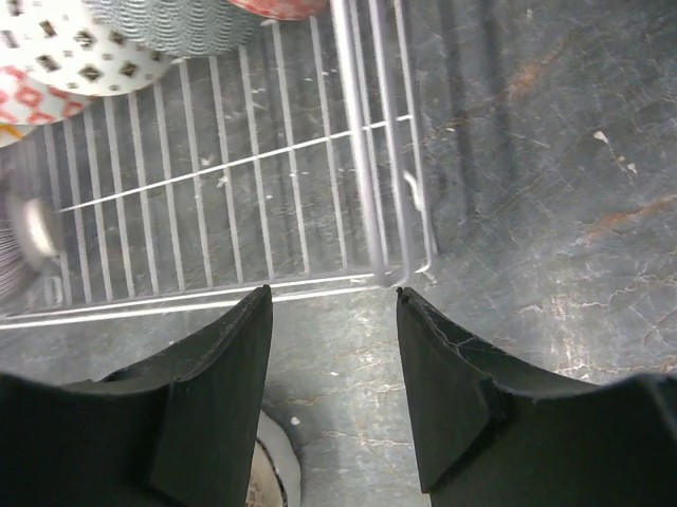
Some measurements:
Identify the one closer to the camera: the spot at (167, 228) or the spot at (347, 471). Answer in a sentence.
=> Checking the spot at (167, 228) against the spot at (347, 471), the one with less depth is the spot at (347, 471).
Quick one: depth of the spot at (240, 145)? Answer in a sentence.
=> In this image, the depth of the spot at (240, 145) is roughly 0.332 metres.
How far does the camera sit from the spot at (632, 262)? Answer in a sentence.
=> The distance from the camera to the spot at (632, 262) comes out to 0.233 metres.
Which is nearest the camera out of the spot at (246, 379) and the spot at (557, 231)? Answer in a sentence.
=> The spot at (246, 379) and the spot at (557, 231) differ in depth, and the closer of them is the spot at (246, 379).
So how far away from us is the spot at (234, 171) in this picture? Answer in a sentence.
=> Measured from the camera, the spot at (234, 171) is 0.336 metres away.
How long would a straight line from the spot at (167, 228) to the spot at (246, 379) be? Answer in a sentence.
=> The straight-line distance between the spot at (167, 228) and the spot at (246, 379) is 0.296 metres.
